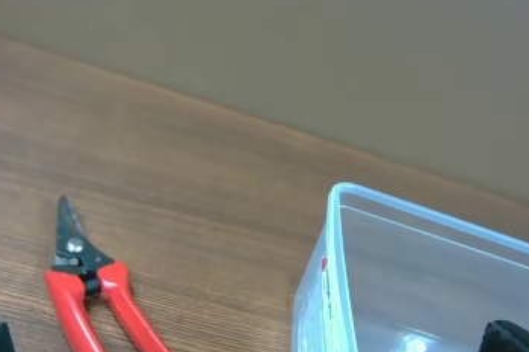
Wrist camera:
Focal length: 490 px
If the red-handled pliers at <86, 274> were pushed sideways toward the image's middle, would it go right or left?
Right
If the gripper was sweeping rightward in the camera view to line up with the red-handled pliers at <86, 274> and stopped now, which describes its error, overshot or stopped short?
Overshot
